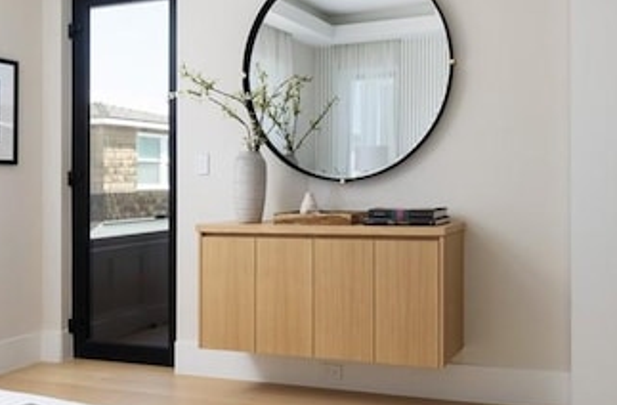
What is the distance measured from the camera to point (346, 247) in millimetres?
3165

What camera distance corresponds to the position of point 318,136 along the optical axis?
3649mm

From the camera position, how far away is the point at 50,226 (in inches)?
175

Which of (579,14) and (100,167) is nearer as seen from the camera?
(579,14)

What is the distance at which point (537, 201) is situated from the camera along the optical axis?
126 inches

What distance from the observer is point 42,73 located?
4.43m

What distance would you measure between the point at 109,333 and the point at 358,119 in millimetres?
2109

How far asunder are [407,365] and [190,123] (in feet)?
6.08

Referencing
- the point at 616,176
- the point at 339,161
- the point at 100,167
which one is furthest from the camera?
the point at 100,167

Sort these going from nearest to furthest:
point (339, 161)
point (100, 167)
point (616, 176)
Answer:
point (616, 176) → point (339, 161) → point (100, 167)

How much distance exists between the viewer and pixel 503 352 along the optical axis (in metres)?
3.28

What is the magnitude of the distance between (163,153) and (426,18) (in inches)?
71.7

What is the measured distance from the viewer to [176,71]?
4.12 metres

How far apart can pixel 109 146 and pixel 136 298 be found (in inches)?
37.7

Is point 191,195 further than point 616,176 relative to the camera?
Yes

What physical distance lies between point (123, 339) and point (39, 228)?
87 cm

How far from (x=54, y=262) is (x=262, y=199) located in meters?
1.64

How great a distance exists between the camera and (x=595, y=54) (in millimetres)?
3025

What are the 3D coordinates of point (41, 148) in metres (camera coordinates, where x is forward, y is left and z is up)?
(4.46, 1.66, 0.35)

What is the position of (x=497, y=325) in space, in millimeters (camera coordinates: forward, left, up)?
(3289, -910, -589)

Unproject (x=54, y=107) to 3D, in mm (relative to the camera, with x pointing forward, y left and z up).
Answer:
(4416, 1570, 594)

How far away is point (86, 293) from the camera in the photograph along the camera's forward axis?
443 centimetres
